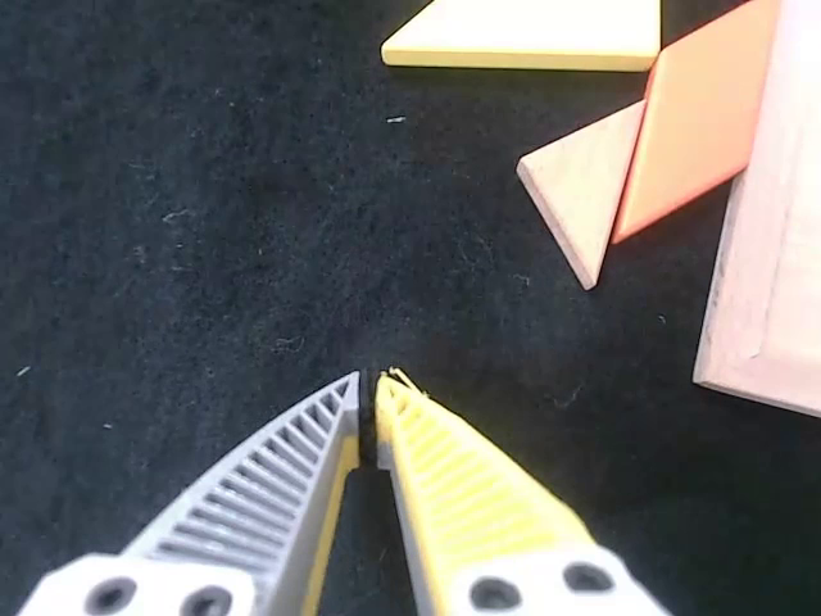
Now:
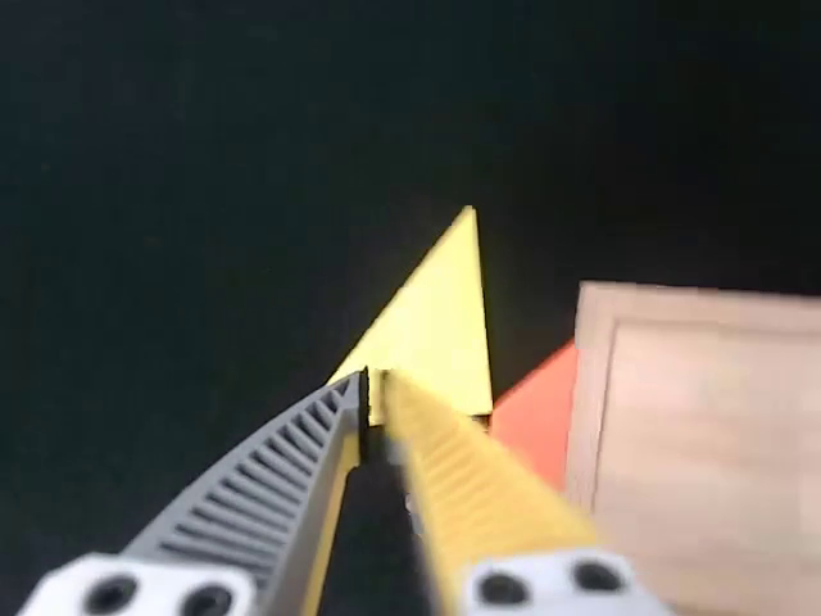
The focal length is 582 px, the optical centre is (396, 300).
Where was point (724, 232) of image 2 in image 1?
out of view
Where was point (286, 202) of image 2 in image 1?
out of view
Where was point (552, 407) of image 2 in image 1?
[734, 69]
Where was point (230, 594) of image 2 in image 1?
on the gripper
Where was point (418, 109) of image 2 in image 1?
out of view
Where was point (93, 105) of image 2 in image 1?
out of view
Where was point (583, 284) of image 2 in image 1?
out of view
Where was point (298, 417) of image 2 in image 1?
on the gripper
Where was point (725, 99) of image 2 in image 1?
out of view
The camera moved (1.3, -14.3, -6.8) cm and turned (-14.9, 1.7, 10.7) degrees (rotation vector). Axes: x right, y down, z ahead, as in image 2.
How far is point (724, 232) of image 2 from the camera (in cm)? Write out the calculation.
Match in image 1: out of view, so can't triangulate
Estimated depth ≈ 19.0 cm
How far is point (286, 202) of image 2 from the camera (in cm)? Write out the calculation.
Match in image 1: out of view, so can't triangulate
Estimated depth ≈ 19.2 cm
